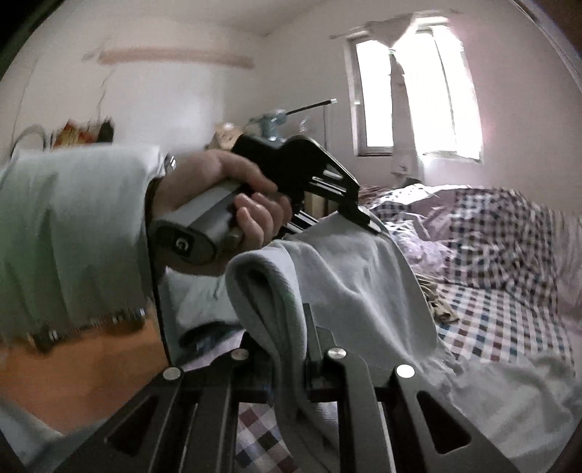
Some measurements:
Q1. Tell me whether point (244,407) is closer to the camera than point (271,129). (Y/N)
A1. Y

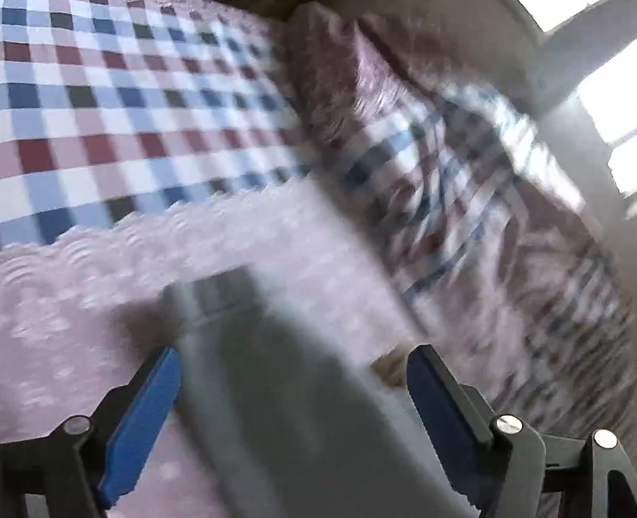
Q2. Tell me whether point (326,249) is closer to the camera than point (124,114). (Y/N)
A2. N

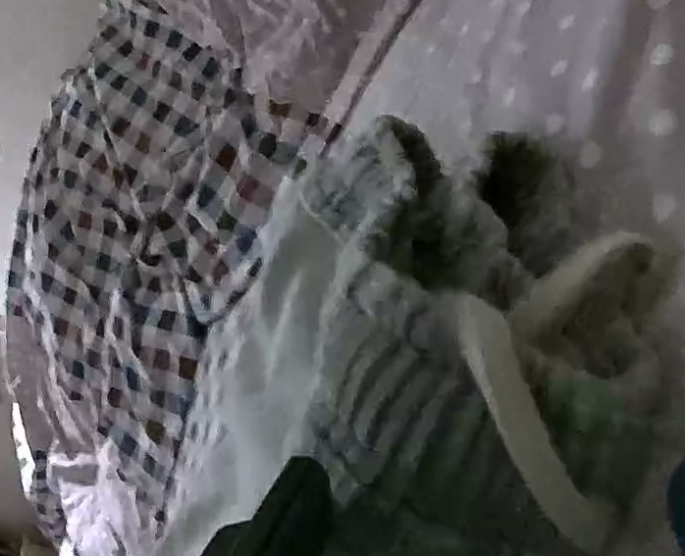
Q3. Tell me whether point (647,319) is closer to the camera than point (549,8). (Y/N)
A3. Y

